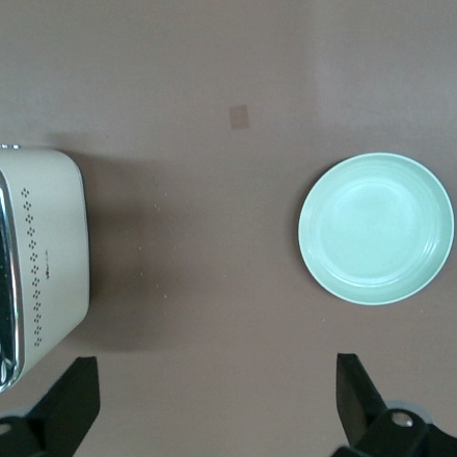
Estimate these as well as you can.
The separation between the fingertips and the toaster near [0, 270] measures 303mm.
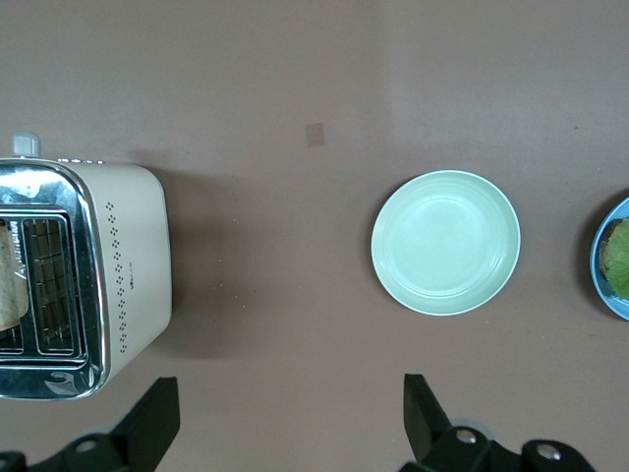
The separation between the fingertips and the toaster near [85, 284] measures 300mm.
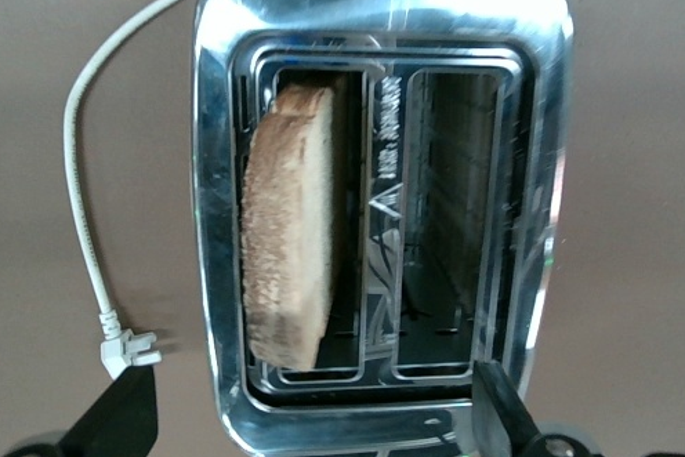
The separation between the fingertips and the toaster near [439, 18] measures 131mm.
